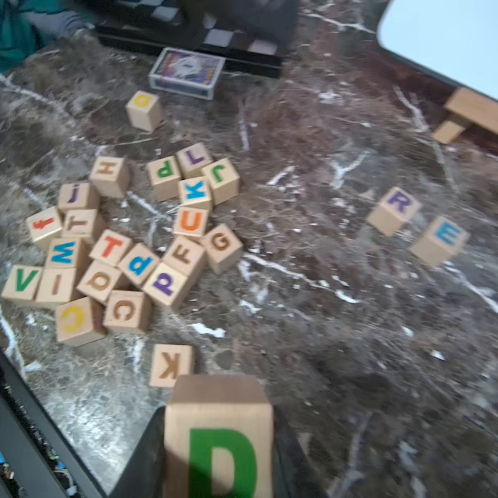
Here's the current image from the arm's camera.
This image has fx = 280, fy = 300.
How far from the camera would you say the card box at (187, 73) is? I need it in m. 0.379 m from the camera.
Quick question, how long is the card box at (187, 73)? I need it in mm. It's 95 mm long.
